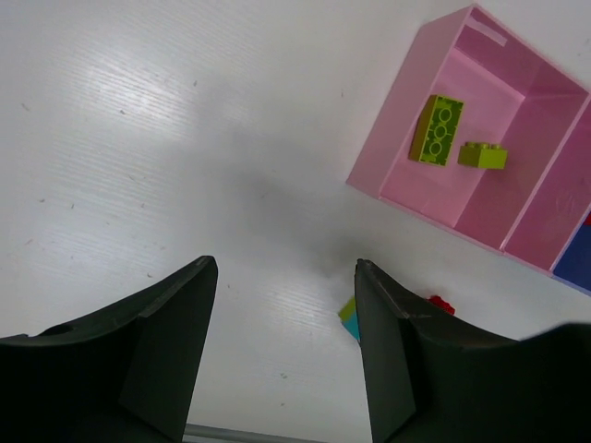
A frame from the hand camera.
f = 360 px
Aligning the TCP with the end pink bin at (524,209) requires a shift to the right.
